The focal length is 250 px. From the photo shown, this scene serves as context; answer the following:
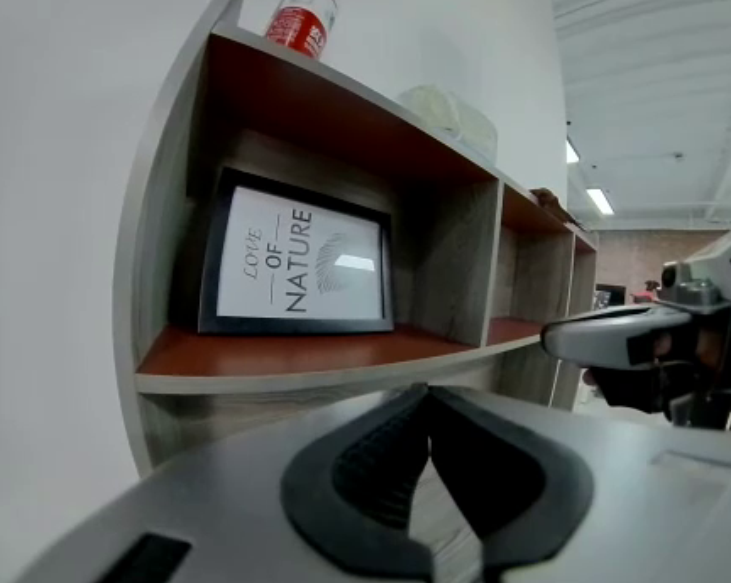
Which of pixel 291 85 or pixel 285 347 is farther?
pixel 285 347

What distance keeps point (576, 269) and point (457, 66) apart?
63.6 centimetres

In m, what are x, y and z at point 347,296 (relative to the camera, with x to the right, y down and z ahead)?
(-0.020, 0.006, 0.285)

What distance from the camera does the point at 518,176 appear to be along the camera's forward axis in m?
0.50

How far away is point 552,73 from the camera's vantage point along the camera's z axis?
0.57 meters

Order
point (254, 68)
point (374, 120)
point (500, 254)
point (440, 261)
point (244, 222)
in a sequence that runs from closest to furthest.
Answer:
point (254, 68)
point (374, 120)
point (244, 222)
point (440, 261)
point (500, 254)

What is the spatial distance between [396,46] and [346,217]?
290mm

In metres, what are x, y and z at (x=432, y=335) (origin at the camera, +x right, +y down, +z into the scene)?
(0.084, 0.058, 0.317)

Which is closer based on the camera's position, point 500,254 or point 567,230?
point 567,230

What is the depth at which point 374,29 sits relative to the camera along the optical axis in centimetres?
26.4

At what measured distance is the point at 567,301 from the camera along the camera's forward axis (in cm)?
42.4

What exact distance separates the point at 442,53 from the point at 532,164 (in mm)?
385

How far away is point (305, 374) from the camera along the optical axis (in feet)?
0.58

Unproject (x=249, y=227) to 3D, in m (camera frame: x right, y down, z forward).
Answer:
(-0.112, -0.059, 0.236)

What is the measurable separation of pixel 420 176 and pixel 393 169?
0.04m

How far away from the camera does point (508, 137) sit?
0.46 m

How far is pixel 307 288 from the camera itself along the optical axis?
0.859 ft

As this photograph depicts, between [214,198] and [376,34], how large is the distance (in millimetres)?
322

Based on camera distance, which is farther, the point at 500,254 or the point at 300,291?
the point at 500,254

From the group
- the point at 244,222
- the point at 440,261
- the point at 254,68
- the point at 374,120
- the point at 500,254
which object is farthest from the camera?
the point at 500,254

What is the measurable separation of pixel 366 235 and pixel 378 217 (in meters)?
0.03

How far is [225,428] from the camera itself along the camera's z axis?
0.27 meters

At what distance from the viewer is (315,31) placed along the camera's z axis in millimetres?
172
